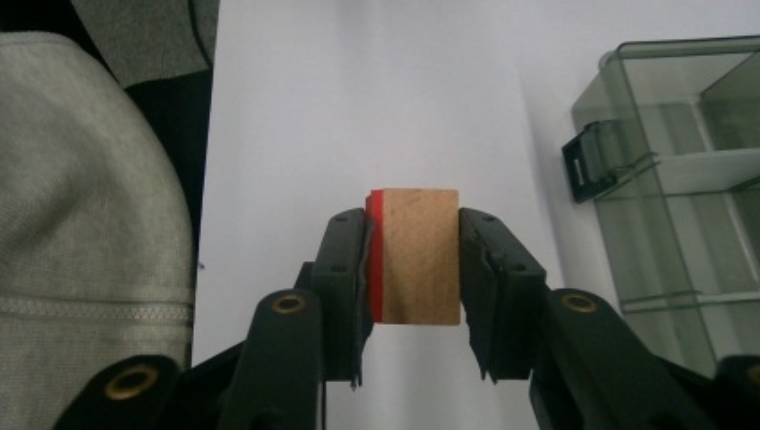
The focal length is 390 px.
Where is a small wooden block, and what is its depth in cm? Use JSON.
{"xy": [413, 271], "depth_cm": 9.2}
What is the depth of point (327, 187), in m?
0.175
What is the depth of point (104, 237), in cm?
19.0
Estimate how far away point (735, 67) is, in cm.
16.4
